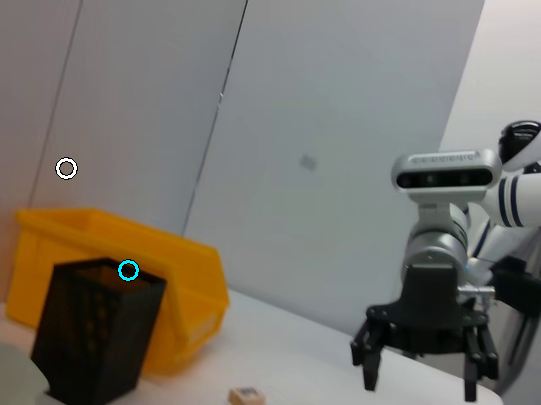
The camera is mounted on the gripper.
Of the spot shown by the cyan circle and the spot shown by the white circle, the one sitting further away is the spot shown by the white circle.
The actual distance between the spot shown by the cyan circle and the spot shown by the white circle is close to 21.1 centimetres.
